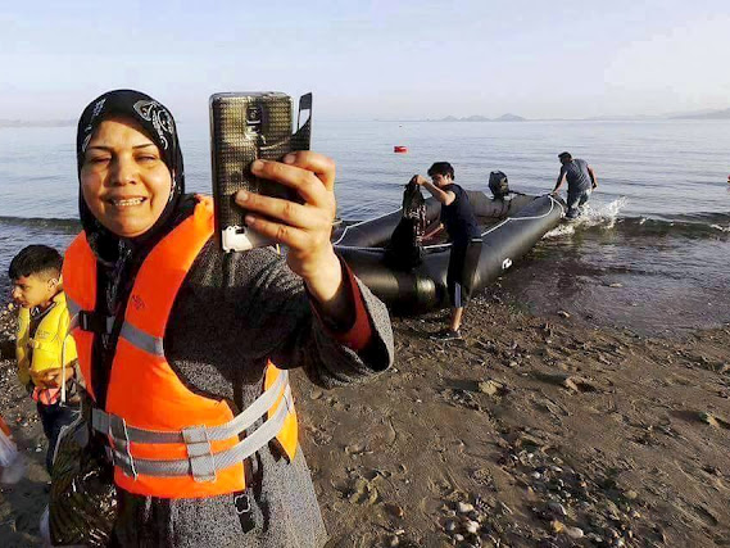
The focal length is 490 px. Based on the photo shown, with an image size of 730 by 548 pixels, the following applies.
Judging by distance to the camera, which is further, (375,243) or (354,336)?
(375,243)

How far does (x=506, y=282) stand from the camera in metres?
9.74

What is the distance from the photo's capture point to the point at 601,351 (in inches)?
252

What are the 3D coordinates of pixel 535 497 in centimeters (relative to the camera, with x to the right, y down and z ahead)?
(131, 171, 377)

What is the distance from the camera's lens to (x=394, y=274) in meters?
7.25

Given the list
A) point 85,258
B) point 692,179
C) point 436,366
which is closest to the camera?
point 85,258

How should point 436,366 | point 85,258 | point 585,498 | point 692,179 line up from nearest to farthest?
point 85,258 < point 585,498 < point 436,366 < point 692,179

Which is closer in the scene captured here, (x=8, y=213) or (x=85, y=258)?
(x=85, y=258)

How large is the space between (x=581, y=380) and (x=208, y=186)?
2274cm

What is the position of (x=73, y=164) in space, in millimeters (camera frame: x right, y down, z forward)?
(-21436, -8023, 35686)

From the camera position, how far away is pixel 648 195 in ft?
66.3

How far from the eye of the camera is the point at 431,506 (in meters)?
3.71

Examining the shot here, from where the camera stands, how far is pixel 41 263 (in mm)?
3191

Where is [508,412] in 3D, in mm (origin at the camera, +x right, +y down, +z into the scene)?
(1433, 1384, 4909)

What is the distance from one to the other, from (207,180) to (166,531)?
25.4 m

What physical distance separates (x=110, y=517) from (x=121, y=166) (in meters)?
1.26

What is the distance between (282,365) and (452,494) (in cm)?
296

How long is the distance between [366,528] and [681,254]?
1179cm

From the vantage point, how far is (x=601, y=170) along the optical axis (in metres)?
28.6

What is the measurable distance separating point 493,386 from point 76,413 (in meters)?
3.97

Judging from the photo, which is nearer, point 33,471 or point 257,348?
point 257,348

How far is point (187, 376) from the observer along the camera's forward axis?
4.72 ft

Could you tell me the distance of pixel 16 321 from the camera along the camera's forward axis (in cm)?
739
